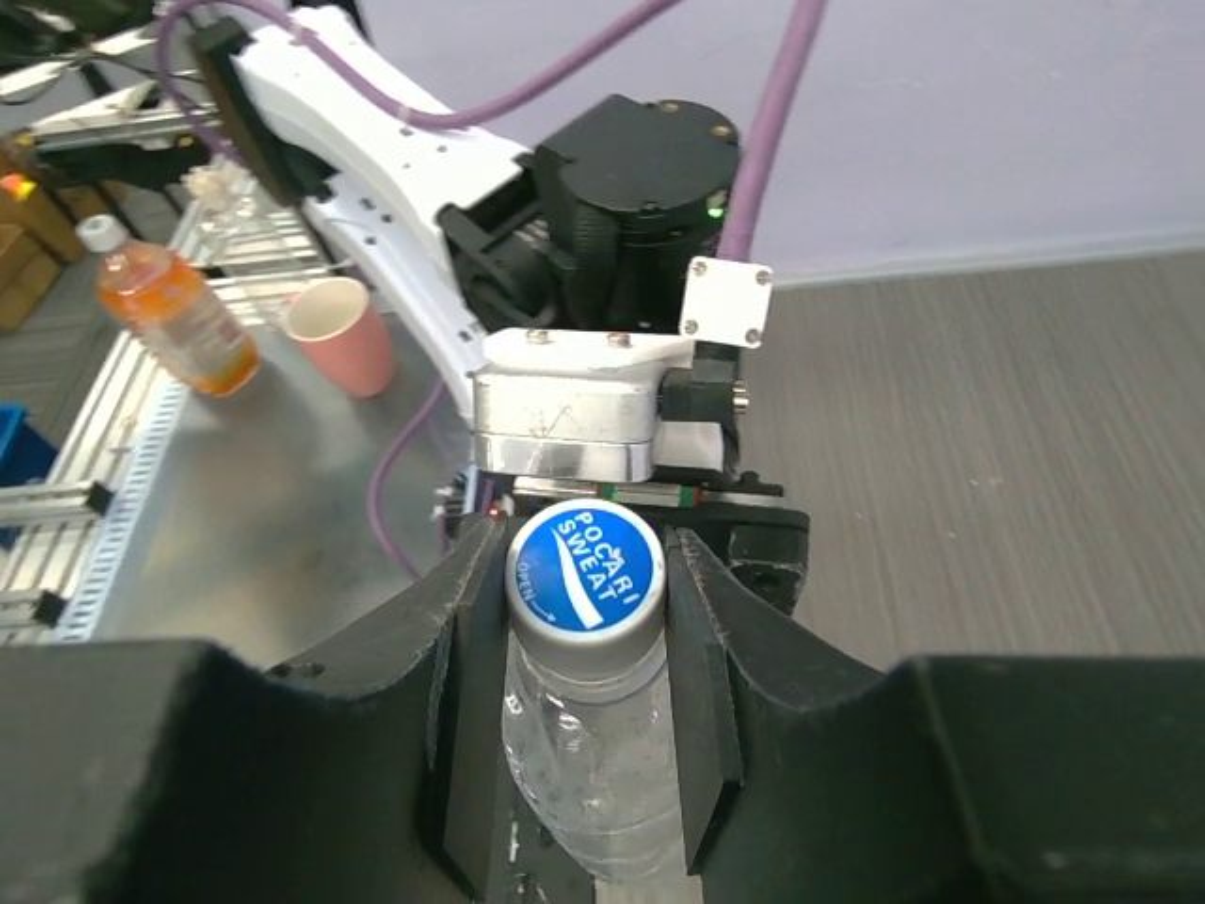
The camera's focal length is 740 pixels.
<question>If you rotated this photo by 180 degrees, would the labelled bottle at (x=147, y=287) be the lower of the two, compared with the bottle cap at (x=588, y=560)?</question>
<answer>yes</answer>
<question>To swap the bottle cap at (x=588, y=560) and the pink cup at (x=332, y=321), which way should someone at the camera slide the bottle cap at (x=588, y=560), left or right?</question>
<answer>left</answer>
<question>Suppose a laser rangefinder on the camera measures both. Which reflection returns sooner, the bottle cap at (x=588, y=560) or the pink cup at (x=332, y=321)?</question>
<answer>the bottle cap</answer>
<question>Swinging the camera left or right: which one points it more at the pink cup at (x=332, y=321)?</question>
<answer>left</answer>
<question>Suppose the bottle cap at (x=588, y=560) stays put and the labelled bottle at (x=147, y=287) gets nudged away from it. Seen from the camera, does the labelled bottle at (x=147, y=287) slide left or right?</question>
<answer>left</answer>
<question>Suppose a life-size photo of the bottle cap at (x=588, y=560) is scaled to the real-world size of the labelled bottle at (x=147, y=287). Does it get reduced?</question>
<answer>no</answer>
